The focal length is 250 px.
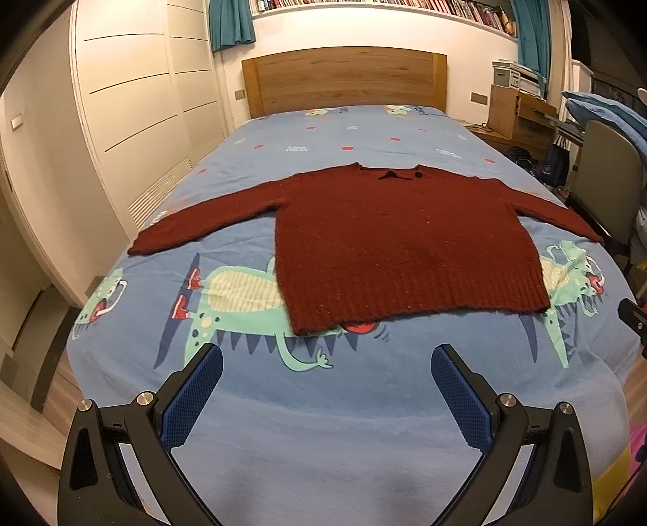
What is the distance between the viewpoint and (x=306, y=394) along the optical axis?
0.812 feet

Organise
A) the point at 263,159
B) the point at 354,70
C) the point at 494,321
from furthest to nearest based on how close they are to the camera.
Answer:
1. the point at 354,70
2. the point at 263,159
3. the point at 494,321

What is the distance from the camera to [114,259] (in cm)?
96.0

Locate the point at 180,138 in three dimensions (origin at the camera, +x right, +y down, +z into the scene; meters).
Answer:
(-0.939, -0.857, 1.254)

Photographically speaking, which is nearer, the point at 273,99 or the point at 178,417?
the point at 178,417

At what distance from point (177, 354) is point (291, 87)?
1.89 m

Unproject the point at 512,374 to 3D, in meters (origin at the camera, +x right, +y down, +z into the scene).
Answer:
(0.228, 0.126, 0.218)

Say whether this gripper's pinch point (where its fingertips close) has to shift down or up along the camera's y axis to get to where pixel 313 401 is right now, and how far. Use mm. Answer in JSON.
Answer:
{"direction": "down", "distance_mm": 106}

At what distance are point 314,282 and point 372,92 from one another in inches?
69.83

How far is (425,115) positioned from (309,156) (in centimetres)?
99.7

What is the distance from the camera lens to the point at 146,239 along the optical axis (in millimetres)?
501

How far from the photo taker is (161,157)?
1101mm

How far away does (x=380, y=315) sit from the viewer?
29.5cm

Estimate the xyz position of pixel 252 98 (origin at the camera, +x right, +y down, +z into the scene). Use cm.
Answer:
(-55.8, -132.7, 152.6)

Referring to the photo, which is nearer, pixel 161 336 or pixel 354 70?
pixel 161 336

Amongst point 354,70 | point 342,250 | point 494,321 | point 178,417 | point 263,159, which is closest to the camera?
point 178,417

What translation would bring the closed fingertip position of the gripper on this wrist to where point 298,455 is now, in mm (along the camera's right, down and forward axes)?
(-26, 150, 68)

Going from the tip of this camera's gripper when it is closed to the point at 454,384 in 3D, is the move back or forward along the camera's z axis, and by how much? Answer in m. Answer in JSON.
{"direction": "back", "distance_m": 0.051}

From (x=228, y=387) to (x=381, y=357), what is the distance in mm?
183

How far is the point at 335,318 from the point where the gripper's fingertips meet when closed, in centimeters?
16.8

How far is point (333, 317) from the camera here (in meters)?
0.30

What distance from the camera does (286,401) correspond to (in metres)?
0.24

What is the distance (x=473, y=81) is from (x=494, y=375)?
2.15 metres

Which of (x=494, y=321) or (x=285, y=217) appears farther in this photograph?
(x=285, y=217)

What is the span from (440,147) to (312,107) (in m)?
1.24

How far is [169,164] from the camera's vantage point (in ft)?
3.88

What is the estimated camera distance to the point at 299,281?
13.55 inches
